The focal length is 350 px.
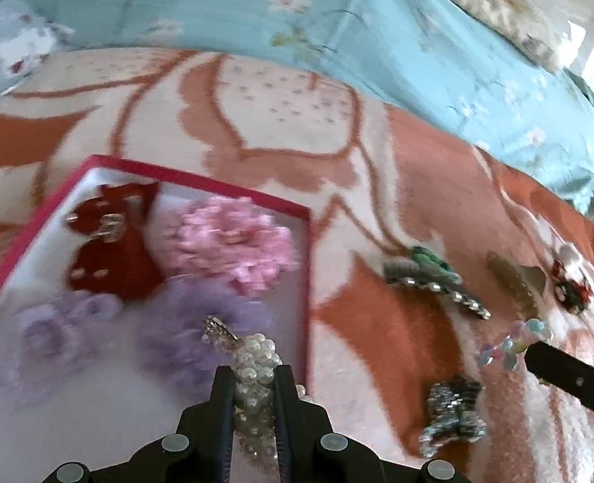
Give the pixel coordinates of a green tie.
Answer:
[434,278]

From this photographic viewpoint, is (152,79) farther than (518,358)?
Yes

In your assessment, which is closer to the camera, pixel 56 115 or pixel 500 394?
pixel 500 394

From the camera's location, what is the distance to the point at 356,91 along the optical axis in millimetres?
477

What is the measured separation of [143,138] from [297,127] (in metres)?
0.197

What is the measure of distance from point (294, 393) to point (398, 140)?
473 millimetres

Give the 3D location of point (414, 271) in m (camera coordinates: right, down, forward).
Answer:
(0.122, 0.029, 0.346)

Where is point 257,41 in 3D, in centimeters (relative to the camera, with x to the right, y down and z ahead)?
(-4.8, -29.2, 44.5)

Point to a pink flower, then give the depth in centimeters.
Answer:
(232, 244), 24.6 centimeters

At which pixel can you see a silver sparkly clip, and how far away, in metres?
(454, 410), 0.257 metres

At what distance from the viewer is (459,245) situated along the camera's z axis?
1.406 feet

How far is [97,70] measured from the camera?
14.69 inches

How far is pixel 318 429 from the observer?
0.081 meters

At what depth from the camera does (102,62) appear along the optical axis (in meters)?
0.381

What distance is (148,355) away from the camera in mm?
187

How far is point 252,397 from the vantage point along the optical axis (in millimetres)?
107

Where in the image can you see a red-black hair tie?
(572,286)

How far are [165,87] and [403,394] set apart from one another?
0.434 metres

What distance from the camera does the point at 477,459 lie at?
0.221m

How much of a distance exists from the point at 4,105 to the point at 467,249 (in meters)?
0.631

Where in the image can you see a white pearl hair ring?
(257, 362)

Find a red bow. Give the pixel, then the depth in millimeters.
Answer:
(116, 247), 224 millimeters

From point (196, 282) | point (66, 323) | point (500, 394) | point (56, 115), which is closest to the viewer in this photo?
point (66, 323)
